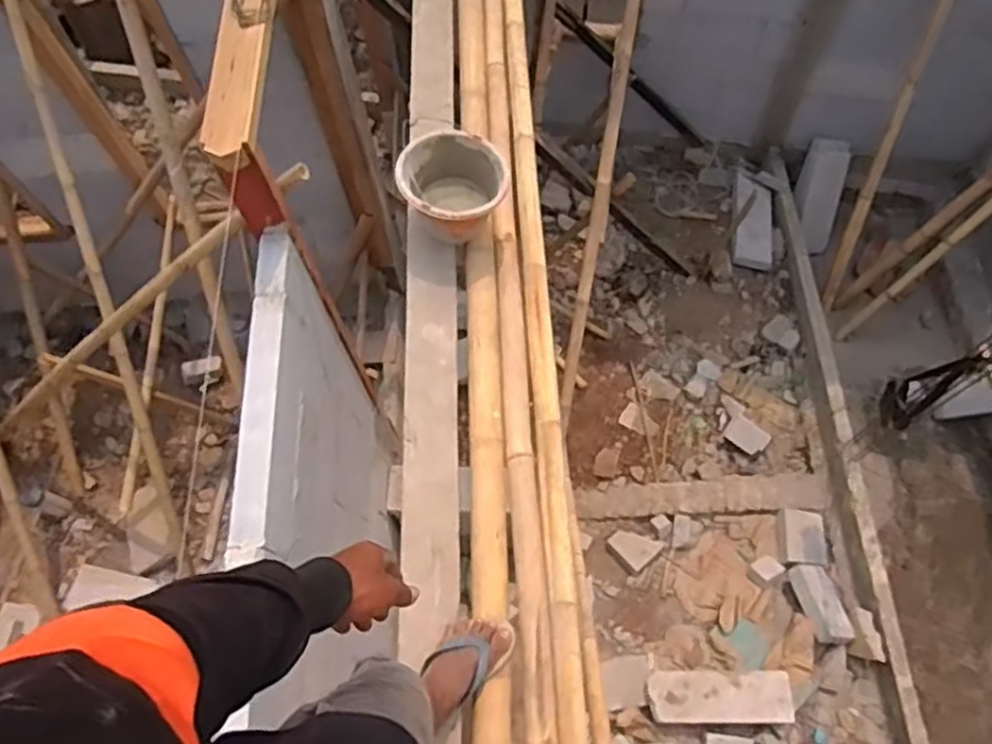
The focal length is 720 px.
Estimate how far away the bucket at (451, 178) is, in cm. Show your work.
Opposite edges: (406, 145), (492, 211)
Actual size ≈ 25.8 cm
Size in the image = √((492 − 406)² + (211 − 145)²) = 108 px
Depth = focal length × actual size / size in the image = 720 × 25.8 / 108 = 172.0 cm
